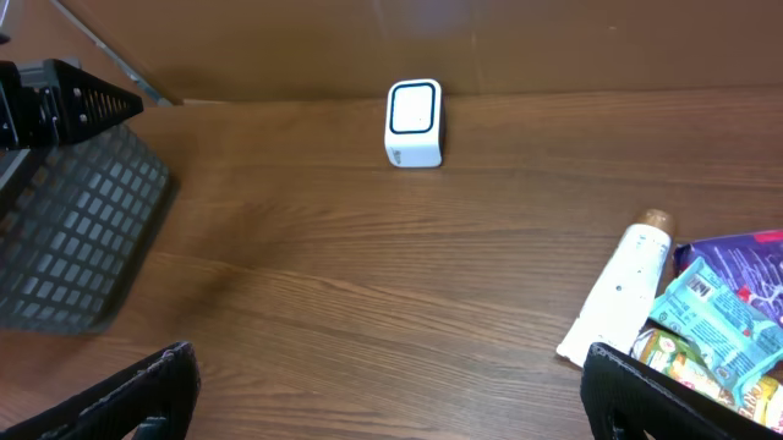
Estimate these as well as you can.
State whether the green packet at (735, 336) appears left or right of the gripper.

Right.

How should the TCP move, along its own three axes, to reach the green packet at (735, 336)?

33.0 centimetres right, then 18.7 centimetres down, then 22.5 centimetres forward.

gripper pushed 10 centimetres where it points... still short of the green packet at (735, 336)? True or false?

True.

